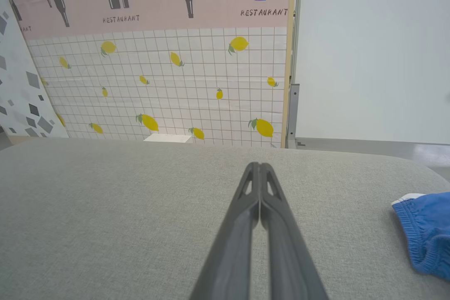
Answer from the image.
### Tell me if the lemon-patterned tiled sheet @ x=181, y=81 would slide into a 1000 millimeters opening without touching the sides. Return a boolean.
True

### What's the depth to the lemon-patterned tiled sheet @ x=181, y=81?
The lemon-patterned tiled sheet @ x=181, y=81 sits about 0.923 meters away.

